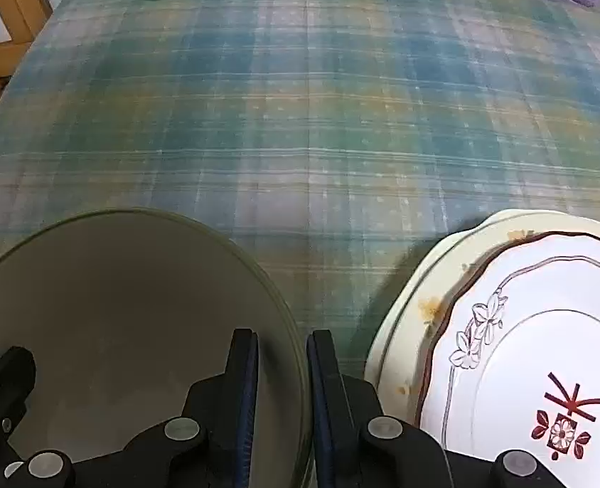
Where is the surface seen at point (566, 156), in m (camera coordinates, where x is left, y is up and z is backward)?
(-0.197, 0.062, -0.276)

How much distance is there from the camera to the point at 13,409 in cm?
11.5

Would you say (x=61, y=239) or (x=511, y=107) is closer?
(x=61, y=239)

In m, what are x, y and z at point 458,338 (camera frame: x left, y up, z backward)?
(-0.064, -0.038, -0.166)

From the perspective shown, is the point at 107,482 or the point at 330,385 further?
the point at 330,385

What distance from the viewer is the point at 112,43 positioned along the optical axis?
1.044ft

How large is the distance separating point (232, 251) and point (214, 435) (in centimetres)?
5.7

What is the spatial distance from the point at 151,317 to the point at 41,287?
1.65 inches

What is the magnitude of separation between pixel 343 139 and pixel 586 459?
9.20 inches

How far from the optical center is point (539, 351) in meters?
0.186

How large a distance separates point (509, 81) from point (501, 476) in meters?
0.327

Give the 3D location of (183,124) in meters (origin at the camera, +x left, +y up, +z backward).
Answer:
(0.077, 0.079, -0.276)

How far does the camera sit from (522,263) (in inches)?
7.19

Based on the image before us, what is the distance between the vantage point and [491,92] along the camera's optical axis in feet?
0.989

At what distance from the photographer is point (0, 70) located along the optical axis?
24.96 inches

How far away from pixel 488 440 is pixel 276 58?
284 mm

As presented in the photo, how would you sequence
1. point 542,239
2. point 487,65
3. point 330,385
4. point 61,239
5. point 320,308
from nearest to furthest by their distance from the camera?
point 330,385
point 61,239
point 542,239
point 320,308
point 487,65

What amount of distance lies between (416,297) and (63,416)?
15.2 cm

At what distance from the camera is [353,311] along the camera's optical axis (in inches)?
8.76

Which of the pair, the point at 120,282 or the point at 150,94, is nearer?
the point at 120,282

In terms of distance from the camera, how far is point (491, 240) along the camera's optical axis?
19.6 cm

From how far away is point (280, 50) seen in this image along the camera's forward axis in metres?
0.312

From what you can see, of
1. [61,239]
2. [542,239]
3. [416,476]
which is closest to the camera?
[416,476]
